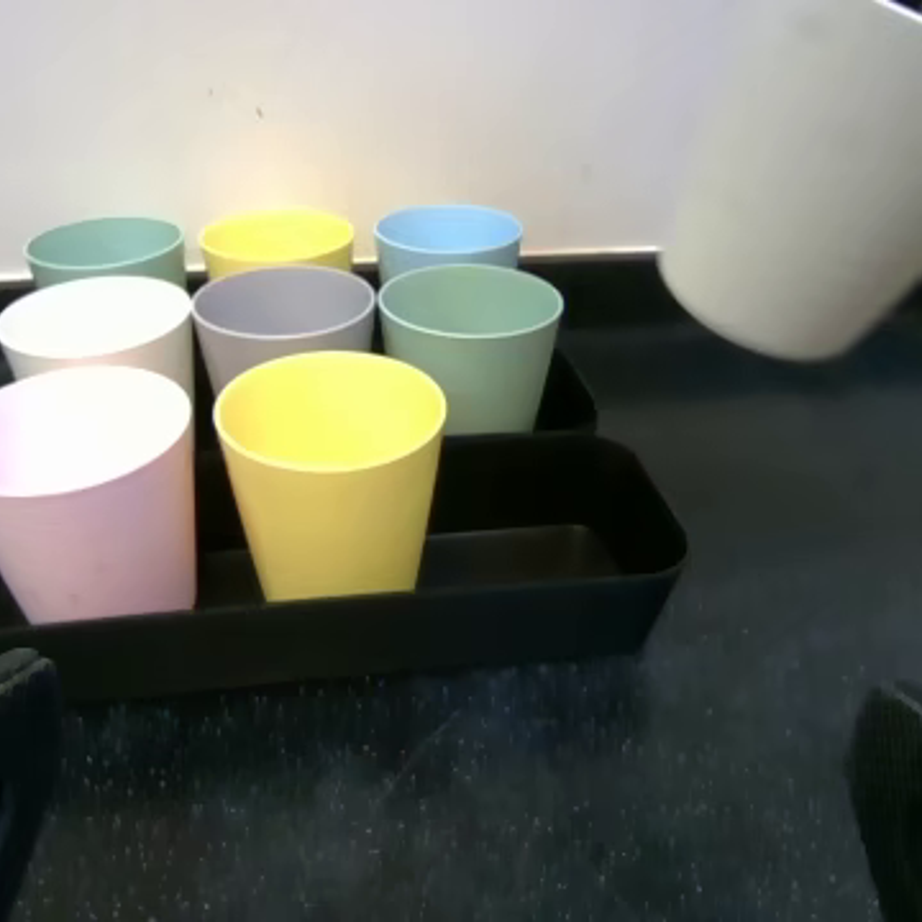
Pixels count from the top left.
Prompt: To crop this photo so the white cup at pixel (882, 116) is cut out but the pink cup at pixel (62, 457) stays in, which side should be trimmed: left or right?
Response: right

Prompt: If the image were wrongly displayed as its mirror image, which way would one look from the yellow cup at pixel (331, 418) to find the pink cup at pixel (62, 457), right or left?
Response: right

Prompt: Assuming identical actual sizes, which would cover more pixels: the yellow cup at pixel (331, 418) or the white cup at pixel (882, 116)?
Response: the white cup

Prompt: If the photo were a map with north at the top, would the pink cup at pixel (62, 457) be north of the white cup at pixel (882, 116)?
Response: no

Prompt: If the two vertical halves of the frame changed places, would the white cup at pixel (882, 116) be found to the left of the centre line?
Response: yes

